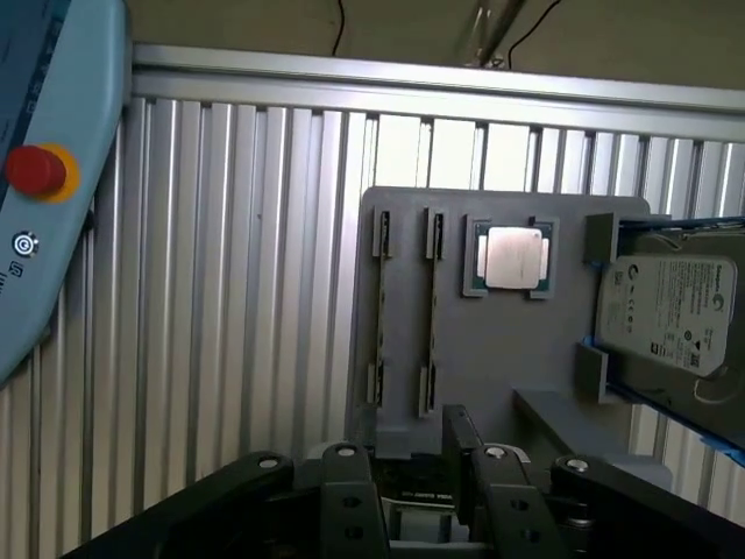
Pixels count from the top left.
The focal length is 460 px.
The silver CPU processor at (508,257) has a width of 0.05 m.
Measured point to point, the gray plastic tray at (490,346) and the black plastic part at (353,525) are 0.27 m apart.
